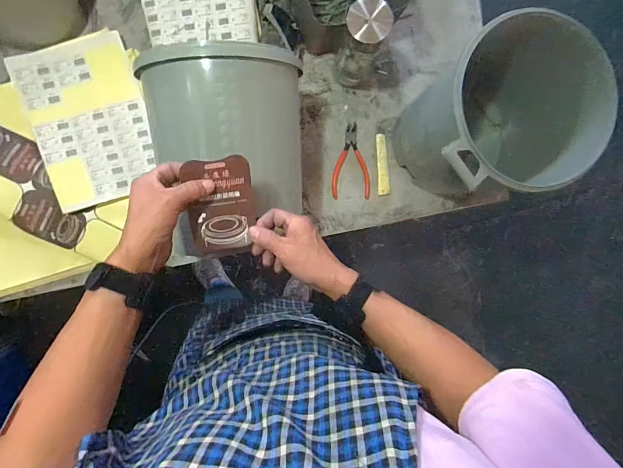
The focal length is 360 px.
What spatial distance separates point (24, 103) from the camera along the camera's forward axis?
608 mm

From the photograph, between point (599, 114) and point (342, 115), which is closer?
point (599, 114)

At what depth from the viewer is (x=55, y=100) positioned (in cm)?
62.1

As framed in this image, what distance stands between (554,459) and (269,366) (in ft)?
0.773

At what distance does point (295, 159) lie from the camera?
534 millimetres

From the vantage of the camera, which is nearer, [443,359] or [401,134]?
[443,359]

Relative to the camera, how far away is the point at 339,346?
0.440 m

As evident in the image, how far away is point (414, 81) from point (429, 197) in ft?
0.770

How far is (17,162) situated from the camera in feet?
1.961

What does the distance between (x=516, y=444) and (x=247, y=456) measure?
0.189 m

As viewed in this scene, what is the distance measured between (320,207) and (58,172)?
45.8 cm

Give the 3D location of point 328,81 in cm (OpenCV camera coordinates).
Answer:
(3.4, -29.8, 70.3)

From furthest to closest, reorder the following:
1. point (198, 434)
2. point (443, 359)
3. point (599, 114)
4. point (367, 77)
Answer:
1. point (367, 77)
2. point (599, 114)
3. point (443, 359)
4. point (198, 434)

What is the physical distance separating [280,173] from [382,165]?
28.8 centimetres

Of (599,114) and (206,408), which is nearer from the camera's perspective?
(206,408)

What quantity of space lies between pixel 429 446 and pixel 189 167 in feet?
1.079

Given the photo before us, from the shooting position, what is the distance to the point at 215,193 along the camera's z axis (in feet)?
1.290

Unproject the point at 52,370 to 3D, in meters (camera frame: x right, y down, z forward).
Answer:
(-0.207, 0.109, 0.287)

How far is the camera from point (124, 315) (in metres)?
0.328

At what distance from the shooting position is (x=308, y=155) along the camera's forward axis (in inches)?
27.60

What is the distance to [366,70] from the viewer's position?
69.4 cm

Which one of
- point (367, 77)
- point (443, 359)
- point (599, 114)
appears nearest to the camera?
point (443, 359)

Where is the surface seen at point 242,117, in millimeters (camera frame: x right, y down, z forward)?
(-87, -147, 454)
